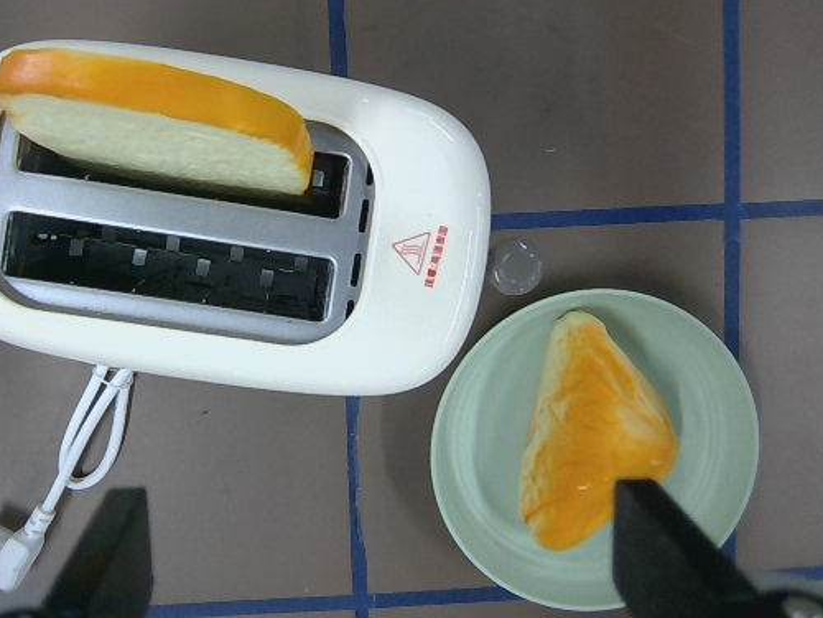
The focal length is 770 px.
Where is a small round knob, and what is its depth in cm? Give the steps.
Location: (516, 267)
Edges: (515, 238), (515, 295)
Size in pixels = 295 - 238 = 57 px
Actual size: about 2.5 cm
Distance = focal length * actual size / size in pixels = 770 * 2.5 / 57 = 33.8 cm
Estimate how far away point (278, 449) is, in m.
0.479
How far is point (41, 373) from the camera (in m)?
0.473
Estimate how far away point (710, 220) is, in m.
0.474
